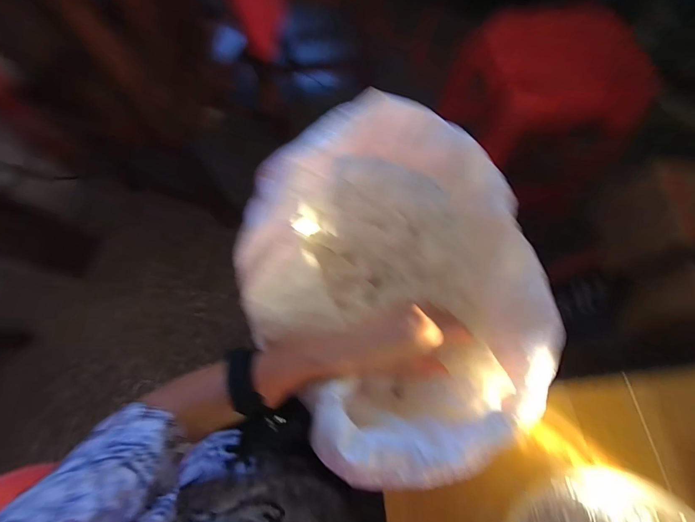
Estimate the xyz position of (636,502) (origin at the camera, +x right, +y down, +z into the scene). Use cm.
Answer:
(28.7, 23.9, 32.3)

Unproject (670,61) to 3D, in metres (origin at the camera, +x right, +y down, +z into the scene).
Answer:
(1.000, -0.619, 0.983)

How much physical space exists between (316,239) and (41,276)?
0.900 meters

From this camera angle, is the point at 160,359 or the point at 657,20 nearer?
the point at 160,359

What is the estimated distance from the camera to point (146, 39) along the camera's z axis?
1.775 ft

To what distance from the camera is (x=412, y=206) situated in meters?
0.421

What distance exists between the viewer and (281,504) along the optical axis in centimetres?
35.9

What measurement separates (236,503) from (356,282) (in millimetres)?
282

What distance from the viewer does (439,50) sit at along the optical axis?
874 mm

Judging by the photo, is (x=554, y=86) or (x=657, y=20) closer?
(x=554, y=86)

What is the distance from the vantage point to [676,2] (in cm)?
97.8

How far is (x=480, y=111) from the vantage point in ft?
2.544

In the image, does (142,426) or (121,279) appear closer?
(142,426)

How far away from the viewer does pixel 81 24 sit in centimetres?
45.5

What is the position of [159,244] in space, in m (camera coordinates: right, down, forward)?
(-0.572, -0.053, 0.963)

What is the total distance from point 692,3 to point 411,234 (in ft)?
4.263

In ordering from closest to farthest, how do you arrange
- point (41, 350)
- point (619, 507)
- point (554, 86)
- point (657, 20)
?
point (619, 507)
point (554, 86)
point (41, 350)
point (657, 20)

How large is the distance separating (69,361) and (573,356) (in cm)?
133.7

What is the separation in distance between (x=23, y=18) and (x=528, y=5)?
107.4 cm

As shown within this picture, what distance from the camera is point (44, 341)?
2.809 ft

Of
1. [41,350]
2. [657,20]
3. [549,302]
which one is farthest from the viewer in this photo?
[657,20]

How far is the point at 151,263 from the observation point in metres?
0.956
